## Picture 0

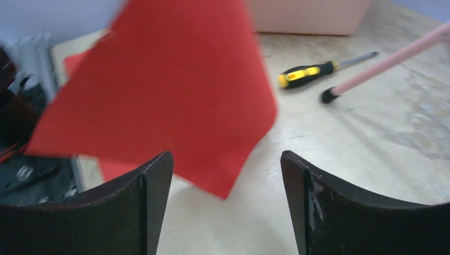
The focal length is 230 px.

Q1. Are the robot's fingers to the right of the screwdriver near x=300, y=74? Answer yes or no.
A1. No

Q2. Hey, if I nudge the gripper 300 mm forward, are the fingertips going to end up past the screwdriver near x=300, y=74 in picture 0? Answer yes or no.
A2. Yes

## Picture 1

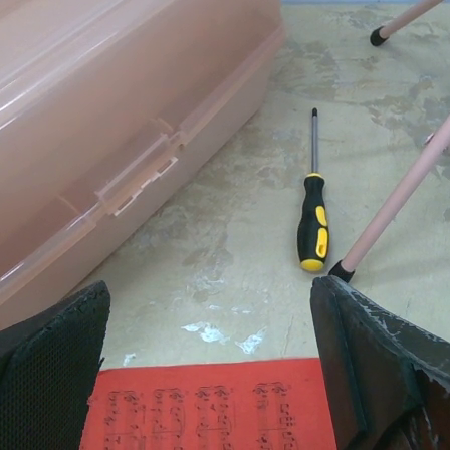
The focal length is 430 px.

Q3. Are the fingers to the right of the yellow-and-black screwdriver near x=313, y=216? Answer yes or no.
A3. No

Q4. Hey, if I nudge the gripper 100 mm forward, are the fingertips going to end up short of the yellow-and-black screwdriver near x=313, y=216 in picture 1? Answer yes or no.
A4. Yes

